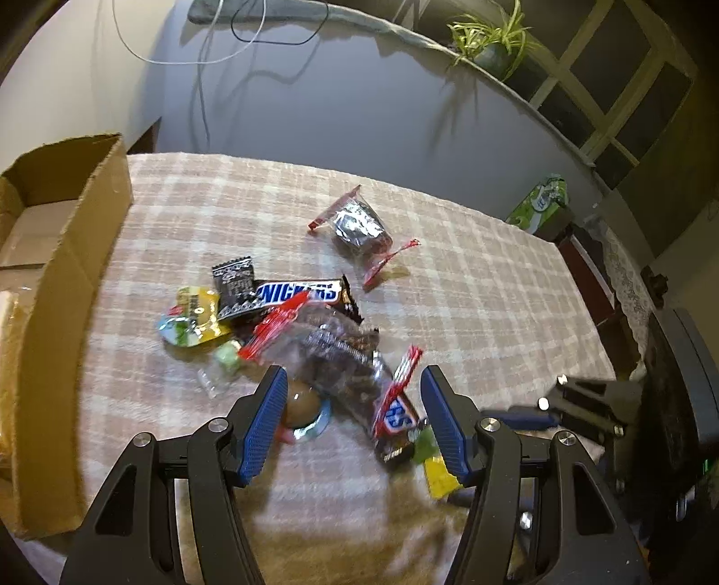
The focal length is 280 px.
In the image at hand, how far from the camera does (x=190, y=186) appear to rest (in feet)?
0.64

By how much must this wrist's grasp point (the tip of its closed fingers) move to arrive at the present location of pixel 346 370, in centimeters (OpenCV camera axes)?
(-0.4, 0.0, 0.2)

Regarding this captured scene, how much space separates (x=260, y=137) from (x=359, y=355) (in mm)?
656

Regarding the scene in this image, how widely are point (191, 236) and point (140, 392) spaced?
114 millimetres

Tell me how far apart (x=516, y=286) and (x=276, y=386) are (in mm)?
296

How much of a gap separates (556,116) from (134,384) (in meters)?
2.11

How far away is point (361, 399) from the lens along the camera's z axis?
13.5 cm

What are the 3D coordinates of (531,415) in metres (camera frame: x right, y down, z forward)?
(0.115, 0.075, 0.141)

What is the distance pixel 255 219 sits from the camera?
20.2 centimetres

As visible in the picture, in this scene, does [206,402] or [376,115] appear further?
[376,115]

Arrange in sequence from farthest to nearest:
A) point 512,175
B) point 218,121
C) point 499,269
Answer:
1. point 512,175
2. point 218,121
3. point 499,269

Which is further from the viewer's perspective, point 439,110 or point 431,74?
point 439,110

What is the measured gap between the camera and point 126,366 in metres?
0.11

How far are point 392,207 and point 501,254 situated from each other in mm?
156

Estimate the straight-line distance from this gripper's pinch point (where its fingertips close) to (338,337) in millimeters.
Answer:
18

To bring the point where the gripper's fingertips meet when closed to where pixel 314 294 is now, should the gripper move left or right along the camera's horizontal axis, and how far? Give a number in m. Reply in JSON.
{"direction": "left", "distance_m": 0.023}

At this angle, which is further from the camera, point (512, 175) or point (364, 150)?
point (512, 175)

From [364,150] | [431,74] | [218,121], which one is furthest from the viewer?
[364,150]

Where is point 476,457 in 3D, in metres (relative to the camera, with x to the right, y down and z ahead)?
(0.035, 0.046, 0.065)

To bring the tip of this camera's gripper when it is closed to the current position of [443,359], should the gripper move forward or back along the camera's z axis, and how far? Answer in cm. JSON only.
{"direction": "forward", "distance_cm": 6.6}

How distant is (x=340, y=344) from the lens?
13.3 centimetres

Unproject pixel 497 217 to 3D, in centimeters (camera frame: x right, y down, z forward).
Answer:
(52.1, -29.8, 88.0)

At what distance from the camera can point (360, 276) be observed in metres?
0.21

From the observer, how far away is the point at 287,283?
0.16 meters

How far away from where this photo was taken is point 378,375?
0.14 meters

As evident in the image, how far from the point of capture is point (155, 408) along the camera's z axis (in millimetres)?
111
